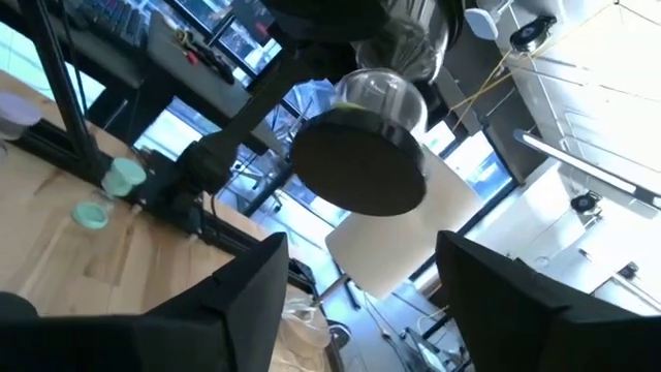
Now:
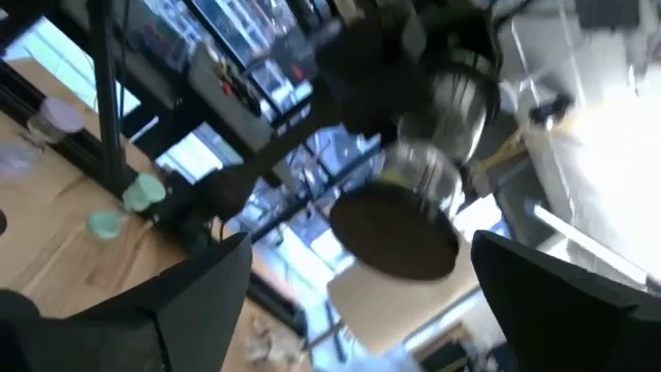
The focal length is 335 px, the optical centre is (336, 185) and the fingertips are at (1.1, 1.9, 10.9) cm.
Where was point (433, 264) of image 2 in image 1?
[407, 193]
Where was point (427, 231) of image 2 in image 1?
[395, 157]
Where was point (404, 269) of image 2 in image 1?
[379, 206]
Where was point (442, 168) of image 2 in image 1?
[403, 88]
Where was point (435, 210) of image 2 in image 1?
[401, 132]
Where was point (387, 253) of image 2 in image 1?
[355, 191]
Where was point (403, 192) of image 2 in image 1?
[363, 117]
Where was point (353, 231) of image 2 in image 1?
[317, 172]
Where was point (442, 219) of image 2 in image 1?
[409, 139]
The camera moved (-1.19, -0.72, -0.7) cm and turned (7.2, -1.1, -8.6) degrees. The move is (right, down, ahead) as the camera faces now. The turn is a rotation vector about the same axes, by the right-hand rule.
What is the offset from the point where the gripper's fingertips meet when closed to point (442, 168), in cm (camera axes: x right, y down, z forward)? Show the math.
In image 1: (403, 88)
Lens distortion: small
Without the rotation = (403, 88) rotated by (-7.2, 1.1, 8.6) degrees = (418, 143)
Disparity in y = 143 - 168 = -25 px
Pixels from centre = 143 - 185 = -42 px
Depth = (focal length * move down - pixels from centre * move ahead) / disparity = (335 * (-0.72) - (-42) * (-0.7)) / (-25) = (-241.2 - 29.4) / (-25) = -270.6 / (-25) = 10.8 cm
Right of the camera = (x - centre x) * depth / focal length = (442 - 336) * 10.8 / 335 = 3.4 cm
Down from the camera = (y - centre y) * depth / focal length = (168 - 185) * 10.8 / 335 = -0.5 cm
From the fingertips = (right, down, depth) - fingertips = (3.4, -0.5, 10.8) - (1.1, 1.9, 10.9) = (2.3, -2.4, -0.1) cm
If I closed now, would that point be between the fingertips? no
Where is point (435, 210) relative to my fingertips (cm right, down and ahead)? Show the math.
In image 1: (401, 132)
Lens distortion: small
Without the rotation = (401, 132) rotated by (-7.2, 1.1, 8.6) degrees = (411, 185)
Disparity in y = 185 - 210 = -25 px
Pixels from centre = 185 - 185 = 0 px
Depth = (focal length * move down - pixels from centre * move ahead) / disparity = (335 * (-0.72) - 0 * (-0.7)) / (-25) = (-241.2 - 0) / (-25) = -241.2 / (-25) = 9.6 cm
Right of the camera = (x - centre x) * depth / focal length = (435 - 336) * 9.6 / 335 = 2.8 cm
Down from the camera = (y - centre y) * depth / focal length = (210 - 185) * 9.6 / 335 = 0.7 cm
From the fingertips = (right, down, depth) - fingertips = (2.8, 0.7, 9.6) - (1.1, 1.9, 10.9) = (1.7, -1.2, -1.3) cm
If I closed now, would that point be between the fingertips? maybe
